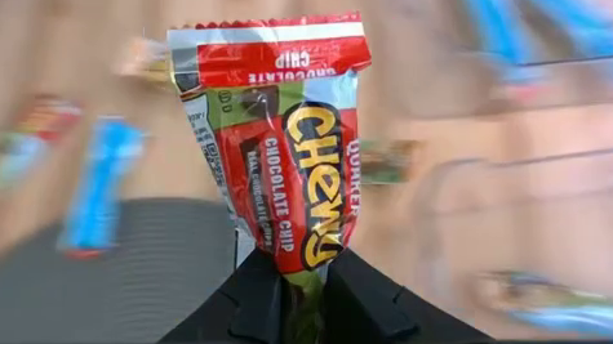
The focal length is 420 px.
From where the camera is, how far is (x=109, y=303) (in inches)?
11.33

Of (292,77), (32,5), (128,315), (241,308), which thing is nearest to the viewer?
(241,308)

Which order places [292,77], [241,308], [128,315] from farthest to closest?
[128,315]
[292,77]
[241,308]

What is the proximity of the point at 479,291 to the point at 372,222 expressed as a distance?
0.297 feet

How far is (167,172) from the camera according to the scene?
1.072ft

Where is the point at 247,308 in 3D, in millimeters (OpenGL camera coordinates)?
(-10, -22, -66)

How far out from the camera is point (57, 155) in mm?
325

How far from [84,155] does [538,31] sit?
16.01 inches

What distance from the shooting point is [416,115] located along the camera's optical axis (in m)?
0.360

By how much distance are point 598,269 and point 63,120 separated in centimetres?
43.0

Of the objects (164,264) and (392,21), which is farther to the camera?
(392,21)

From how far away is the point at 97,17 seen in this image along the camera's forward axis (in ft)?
1.223

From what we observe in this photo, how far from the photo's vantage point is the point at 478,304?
1.014 ft

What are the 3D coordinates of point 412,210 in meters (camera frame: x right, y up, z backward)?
(0.081, -0.030, -0.331)

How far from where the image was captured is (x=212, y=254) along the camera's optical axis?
30.6cm

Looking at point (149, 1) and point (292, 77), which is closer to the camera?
point (292, 77)

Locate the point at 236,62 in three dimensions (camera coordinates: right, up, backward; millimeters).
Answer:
(-14, 22, -84)

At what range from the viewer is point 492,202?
13.28 inches

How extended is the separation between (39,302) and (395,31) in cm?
36.6

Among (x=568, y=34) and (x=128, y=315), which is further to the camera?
(x=568, y=34)

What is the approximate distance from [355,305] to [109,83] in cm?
34.5

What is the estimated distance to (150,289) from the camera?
294mm
